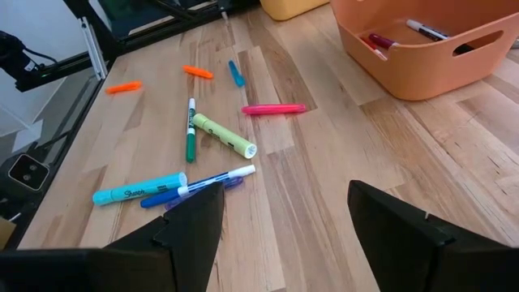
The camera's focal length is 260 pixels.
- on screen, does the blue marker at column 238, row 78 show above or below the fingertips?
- Above.
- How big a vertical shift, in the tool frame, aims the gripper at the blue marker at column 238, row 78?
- 0.008 meters up.
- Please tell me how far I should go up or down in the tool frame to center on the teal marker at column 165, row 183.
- 0.092 meters down.
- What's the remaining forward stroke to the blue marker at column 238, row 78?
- About 0.348 meters.
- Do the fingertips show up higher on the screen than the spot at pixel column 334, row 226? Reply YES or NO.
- YES.
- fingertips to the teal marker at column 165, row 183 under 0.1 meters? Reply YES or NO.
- NO.
